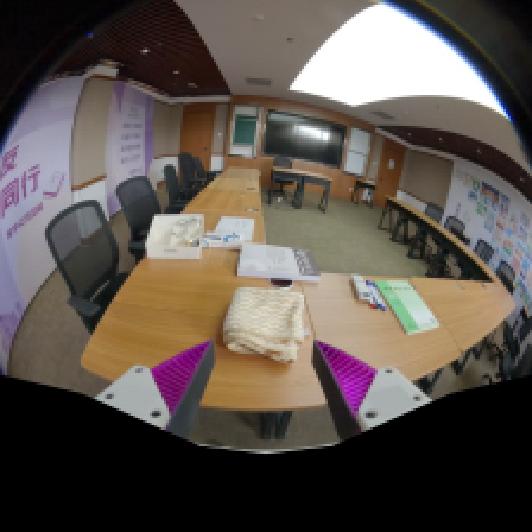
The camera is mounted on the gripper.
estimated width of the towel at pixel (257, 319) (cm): 17.2
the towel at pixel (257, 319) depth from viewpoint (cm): 46.5
